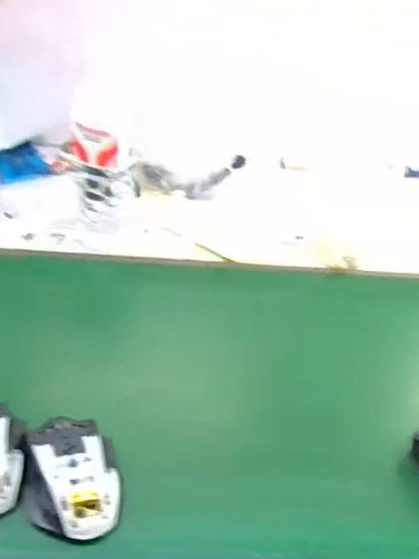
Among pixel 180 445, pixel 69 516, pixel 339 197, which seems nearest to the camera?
pixel 69 516

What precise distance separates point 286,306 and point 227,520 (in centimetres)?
31.1

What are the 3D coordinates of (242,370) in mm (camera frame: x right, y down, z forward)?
(46, 130, 912)

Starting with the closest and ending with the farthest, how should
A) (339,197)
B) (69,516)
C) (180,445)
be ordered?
1. (69,516)
2. (180,445)
3. (339,197)

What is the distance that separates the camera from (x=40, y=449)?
49.2 cm

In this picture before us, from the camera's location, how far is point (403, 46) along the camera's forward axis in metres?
1.044

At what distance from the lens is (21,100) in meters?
0.911

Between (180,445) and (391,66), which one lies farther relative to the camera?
(391,66)

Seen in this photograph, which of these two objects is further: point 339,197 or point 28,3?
point 339,197

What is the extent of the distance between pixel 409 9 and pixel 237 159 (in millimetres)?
324

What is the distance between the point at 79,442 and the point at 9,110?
56.4 cm

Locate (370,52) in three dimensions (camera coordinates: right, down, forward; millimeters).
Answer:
(241, -332, 1042)

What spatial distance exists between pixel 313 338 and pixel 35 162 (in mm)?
468

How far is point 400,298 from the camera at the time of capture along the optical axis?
0.908 meters

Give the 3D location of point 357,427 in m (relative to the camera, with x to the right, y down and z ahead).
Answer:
(0.213, 0.211, 0.904)

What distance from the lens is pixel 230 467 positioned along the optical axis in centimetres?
88.5

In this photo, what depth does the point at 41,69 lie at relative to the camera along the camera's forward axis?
2.916 ft

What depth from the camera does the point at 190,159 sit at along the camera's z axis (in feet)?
3.280

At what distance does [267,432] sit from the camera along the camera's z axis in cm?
90.5

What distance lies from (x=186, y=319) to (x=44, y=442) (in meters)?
0.413

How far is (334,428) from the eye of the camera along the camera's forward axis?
2.971 feet

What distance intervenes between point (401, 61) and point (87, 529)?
2.849ft
